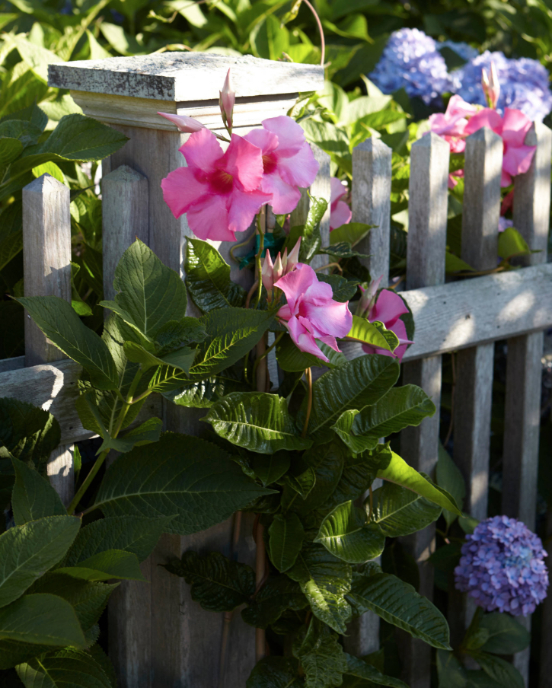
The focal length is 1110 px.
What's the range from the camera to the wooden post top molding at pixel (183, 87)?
Along the camera's viewing axis, the wooden post top molding at pixel (183, 87) is 911 millimetres out.
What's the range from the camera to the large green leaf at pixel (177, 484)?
Along the camera's viewing axis, the large green leaf at pixel (177, 484) is 931 millimetres out.
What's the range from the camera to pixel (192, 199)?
Along the camera's viewing axis, pixel (192, 199) is 891 millimetres out.
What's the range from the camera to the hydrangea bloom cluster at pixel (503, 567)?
Along the camera's viewing axis, the hydrangea bloom cluster at pixel (503, 567) is 1242 millimetres out.
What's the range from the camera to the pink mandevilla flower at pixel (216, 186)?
Along the camera's viewing axis, the pink mandevilla flower at pixel (216, 186) is 897 millimetres out.
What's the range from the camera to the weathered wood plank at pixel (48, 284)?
Along the camera's viewing axis, the weathered wood plank at pixel (48, 284) is 942 millimetres out.
